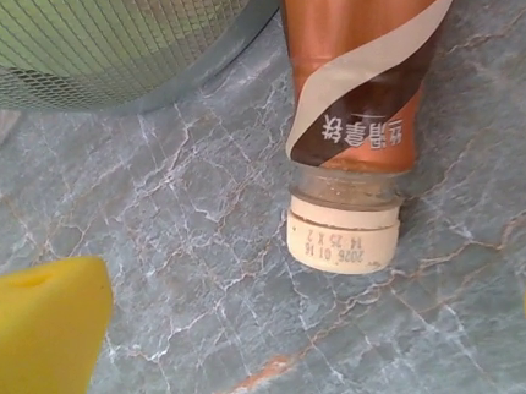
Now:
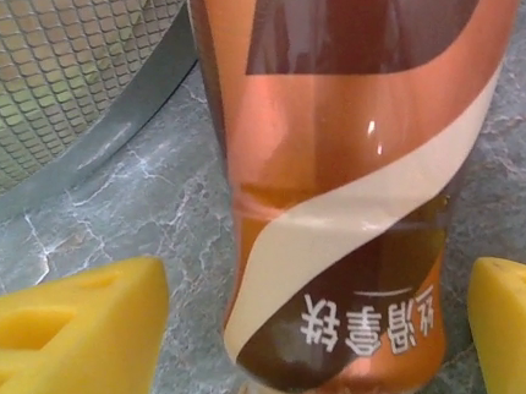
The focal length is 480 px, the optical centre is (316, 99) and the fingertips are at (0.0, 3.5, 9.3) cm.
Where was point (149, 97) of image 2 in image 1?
[252, 24]
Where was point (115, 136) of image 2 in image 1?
[230, 51]
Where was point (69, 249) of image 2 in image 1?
[201, 124]
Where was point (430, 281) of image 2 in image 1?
[400, 117]
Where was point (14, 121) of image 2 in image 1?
[169, 39]
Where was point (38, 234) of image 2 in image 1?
[182, 115]
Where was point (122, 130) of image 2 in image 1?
[235, 47]
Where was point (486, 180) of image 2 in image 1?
[462, 77]
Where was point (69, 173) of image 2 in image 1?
[200, 75]
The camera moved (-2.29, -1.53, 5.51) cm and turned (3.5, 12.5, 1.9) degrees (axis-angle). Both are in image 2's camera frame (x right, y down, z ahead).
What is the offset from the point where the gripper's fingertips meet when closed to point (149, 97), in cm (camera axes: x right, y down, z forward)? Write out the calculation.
Match in image 1: (252, 24)
Lens distortion: small
Corrected for the turn = (252, 24) rotated by (-3.5, -12.5, -1.9) degrees = (139, 55)
Disparity in y = 55 - 97 = -42 px
Pixels from centre = 55 - 99 = -44 px
Depth = (focal length * move down - pixels from centre * move ahead) / disparity = (480 * (-1.53) - (-44) * 5.51) / (-42) = (-734.4 - (-242.44)) / (-42) = -491.96 / (-42) = 11.7 cm
Right of the camera = (x - centre x) * depth / focal length = (149 - 316) * 11.7 / 480 = -4.1 cm
Down from the camera = (y - centre y) * depth / focal length = (97 - 99) * 11.7 / 480 = 0.0 cm
Offset = (right, down, depth) - fingertips = (-4.1, 0.0, 11.7) - (0.0, 3.5, 9.3) = (-4.1, -3.5, 2.4) cm
Between the fingers? no
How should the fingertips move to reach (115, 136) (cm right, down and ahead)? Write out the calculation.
Match in image 1: (230, 51)
Lens distortion: small
Corrected for the turn = (230, 51) rotated by (-3.5, -12.5, -1.9) degrees = (115, 83)
Disparity in y = 83 - 136 = -53 px
Pixels from centre = 83 - 99 = -16 px
Depth = (focal length * move down - pixels from centre * move ahead) / disparity = (480 * (-1.53) - (-16) * 5.51) / (-53) = (-734.4 - (-88.16)) / (-53) = -646.24 / (-53) = 12.2 cm
Right of the camera = (x - centre x) * depth / focal length = (115 - 316) * 12.2 / 480 = -5.1 cm
Down from the camera = (y - centre y) * depth / focal length = (136 - 99) * 12.2 / 480 = 0.9 cm
Offset = (right, down, depth) - fingertips = (-5.1, 0.9, 12.2) - (0.0, 3.5, 9.3) = (-5.1, -2.6, 2.9) cm
Between the fingers? no
